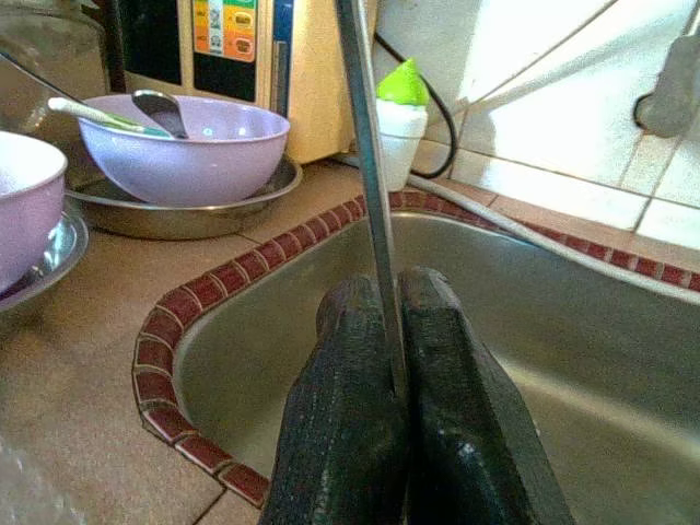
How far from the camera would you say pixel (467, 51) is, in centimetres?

44.0

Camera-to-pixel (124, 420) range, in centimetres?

15.8

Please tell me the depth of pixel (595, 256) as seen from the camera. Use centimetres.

37.2

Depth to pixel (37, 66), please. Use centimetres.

34.2

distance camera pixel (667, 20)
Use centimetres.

36.2

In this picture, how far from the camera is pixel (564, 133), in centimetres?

42.6

